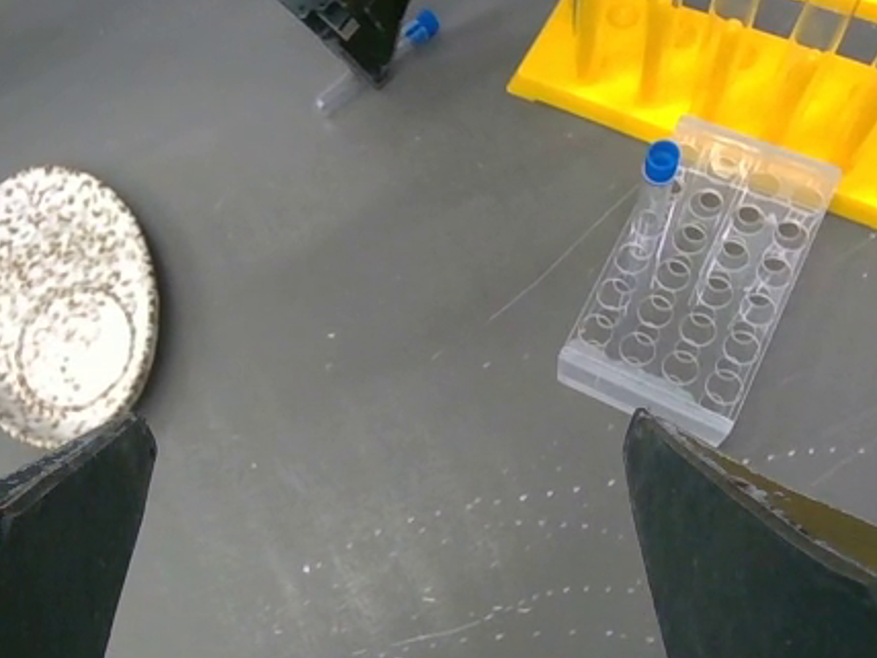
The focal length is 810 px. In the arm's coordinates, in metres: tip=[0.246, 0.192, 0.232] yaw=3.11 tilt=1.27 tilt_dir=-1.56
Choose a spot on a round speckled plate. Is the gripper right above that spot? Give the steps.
Round speckled plate: pixel (54, 285)
Going straight down, the gripper lands at: (461, 564)
Offset right in the picture ~ -0.215 m
Offset up in the picture ~ 0.146 m
Picture right, in the arm's axes = (cos(yaw), sin(yaw)) = (cos(3.11), sin(3.11)) = (-1.000, 0.032)
Picture up, in the arm's axes = (-sin(yaw), cos(yaw)) = (-0.032, -1.000)
Move = offset right * picture right + offset up * picture up = -0.215 * (-1.000, 0.032) + 0.146 * (-0.032, -1.000) = (0.210, -0.153) m
Goal = tip + move = (0.246, 0.192) + (0.210, -0.153) = (0.456, 0.039) m
Distance to move = sqrt(0.210**2 + (-0.153)**2) = 0.260 m
Lined up (within 0.02 m)? 0.260 >= 0.02, so no
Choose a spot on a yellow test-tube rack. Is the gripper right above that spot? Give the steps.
Yellow test-tube rack: pixel (587, 74)
Going straight down, the gripper lands at: (461, 564)
Offset right in the picture ~ 0.072 m
Offset up in the picture ~ 0.235 m
Picture right, in the arm's axes = (cos(yaw), sin(yaw)) = (cos(3.11), sin(3.11)) = (-1.000, 0.032)
Picture up, in the arm's axes = (-sin(yaw), cos(yaw)) = (-0.032, -1.000)
Move = offset right * picture right + offset up * picture up = 0.072 * (-1.000, 0.032) + 0.235 * (-0.032, -1.000) = (-0.080, -0.233) m
Goal = tip + move = (0.246, 0.192) + (-0.080, -0.233) = (0.166, -0.041) m
Distance to move = sqrt((-0.080)**2 + (-0.233)**2) = 0.246 m
Lined up (within 0.02 m)? 0.246 >= 0.02, so no
